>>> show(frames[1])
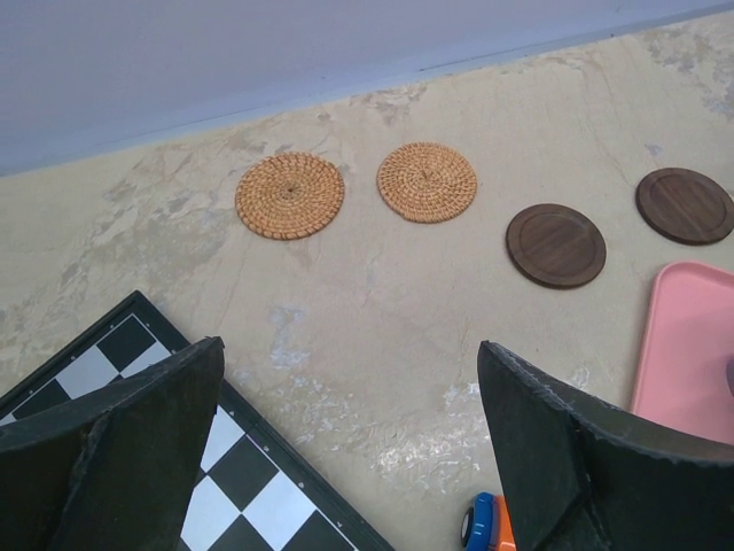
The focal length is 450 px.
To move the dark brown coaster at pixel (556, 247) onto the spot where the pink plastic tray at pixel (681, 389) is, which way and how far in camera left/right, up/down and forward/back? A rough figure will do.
right 3 in, down 5 in, back 2 in

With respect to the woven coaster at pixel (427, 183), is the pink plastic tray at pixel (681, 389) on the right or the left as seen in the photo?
right

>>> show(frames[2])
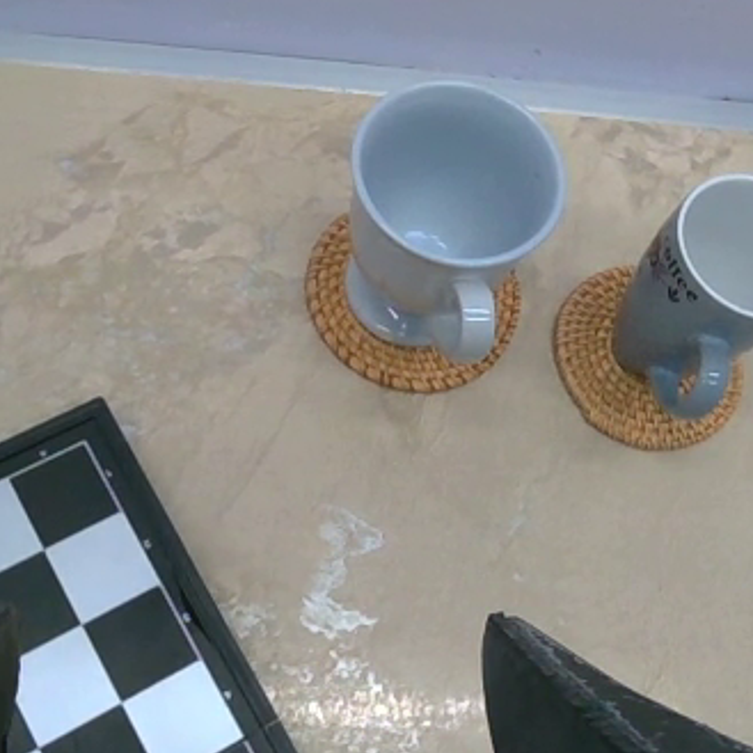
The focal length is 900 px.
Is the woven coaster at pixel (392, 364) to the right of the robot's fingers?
yes

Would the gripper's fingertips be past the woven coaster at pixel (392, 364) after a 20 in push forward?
yes

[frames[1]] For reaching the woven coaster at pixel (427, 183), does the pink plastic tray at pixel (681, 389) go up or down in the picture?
up

